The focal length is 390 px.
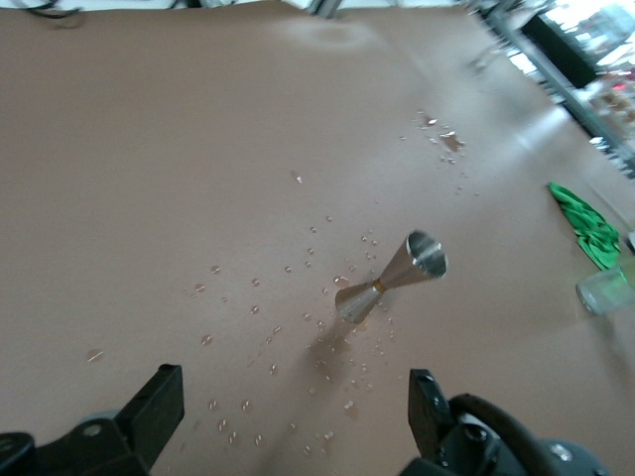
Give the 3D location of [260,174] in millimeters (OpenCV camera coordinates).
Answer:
(-70, -79, 445)

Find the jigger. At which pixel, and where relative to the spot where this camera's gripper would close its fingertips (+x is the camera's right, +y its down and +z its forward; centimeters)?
(392, 277), offset (7.3, -3.2, 17.3)

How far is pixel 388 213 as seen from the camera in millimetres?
540

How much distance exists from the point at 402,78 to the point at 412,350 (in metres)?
0.626

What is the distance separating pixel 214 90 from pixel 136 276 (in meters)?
0.275

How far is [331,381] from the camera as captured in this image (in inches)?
14.01

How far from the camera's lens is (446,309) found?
1.643 feet

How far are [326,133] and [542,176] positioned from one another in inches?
28.21

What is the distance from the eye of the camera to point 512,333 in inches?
21.82

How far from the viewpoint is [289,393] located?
1.075 feet

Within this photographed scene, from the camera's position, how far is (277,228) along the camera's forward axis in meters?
0.416

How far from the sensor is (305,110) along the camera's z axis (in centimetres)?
56.2

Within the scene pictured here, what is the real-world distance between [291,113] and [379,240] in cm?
21.7

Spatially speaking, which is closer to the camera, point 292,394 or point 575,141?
point 292,394

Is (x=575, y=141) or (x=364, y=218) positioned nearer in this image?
(x=364, y=218)

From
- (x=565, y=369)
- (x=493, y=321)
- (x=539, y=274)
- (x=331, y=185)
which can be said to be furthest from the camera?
(x=539, y=274)

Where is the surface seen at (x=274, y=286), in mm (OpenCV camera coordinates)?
(-45, 43, 376)

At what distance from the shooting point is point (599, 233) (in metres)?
0.913
